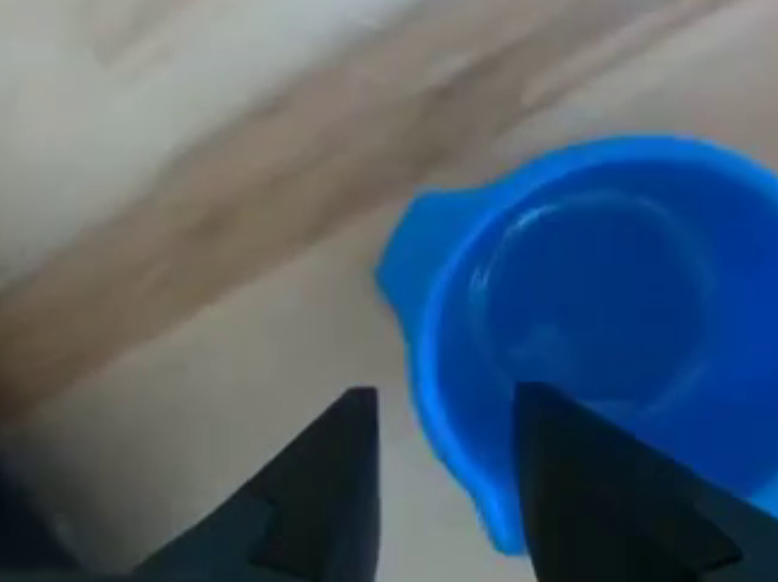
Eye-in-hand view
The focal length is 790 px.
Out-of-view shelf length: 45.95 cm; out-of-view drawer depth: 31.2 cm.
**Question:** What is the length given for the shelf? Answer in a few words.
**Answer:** 45.95 cm

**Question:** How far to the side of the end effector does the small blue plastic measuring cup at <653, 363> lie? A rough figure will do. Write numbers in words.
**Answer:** Fifty millimetres right

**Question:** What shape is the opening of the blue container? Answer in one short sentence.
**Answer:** The opening of the blue container is round.

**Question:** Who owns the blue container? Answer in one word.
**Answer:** Unknown

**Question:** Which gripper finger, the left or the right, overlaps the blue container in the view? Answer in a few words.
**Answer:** the right finger

